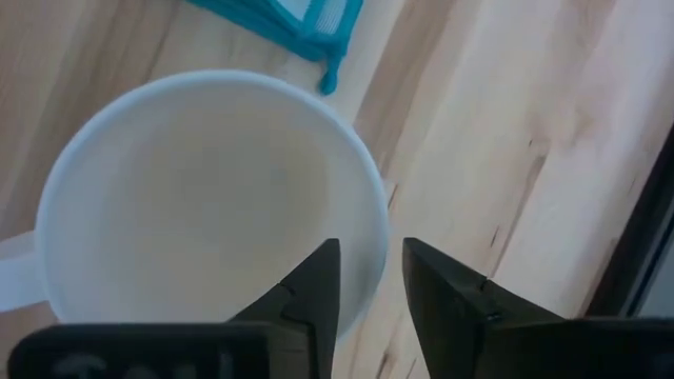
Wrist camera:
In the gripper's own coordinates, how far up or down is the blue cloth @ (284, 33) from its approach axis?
up 6.9 centimeters
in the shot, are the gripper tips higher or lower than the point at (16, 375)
higher
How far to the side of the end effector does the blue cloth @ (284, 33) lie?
left 3.5 centimeters
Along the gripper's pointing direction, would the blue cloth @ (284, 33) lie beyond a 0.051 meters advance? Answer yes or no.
yes
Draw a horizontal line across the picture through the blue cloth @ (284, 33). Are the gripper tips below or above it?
below
